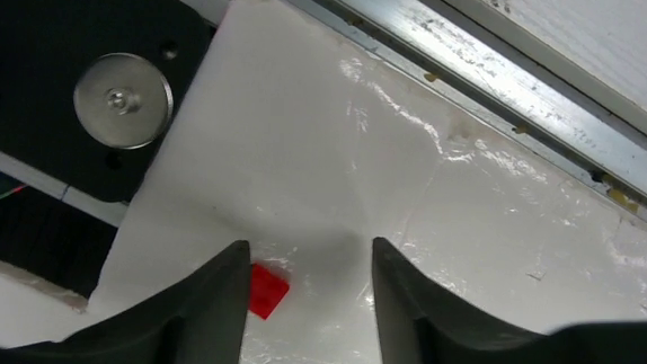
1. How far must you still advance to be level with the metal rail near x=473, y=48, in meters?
0.073 m
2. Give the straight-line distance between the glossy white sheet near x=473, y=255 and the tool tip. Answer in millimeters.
64 mm
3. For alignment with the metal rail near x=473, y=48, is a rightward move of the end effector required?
yep
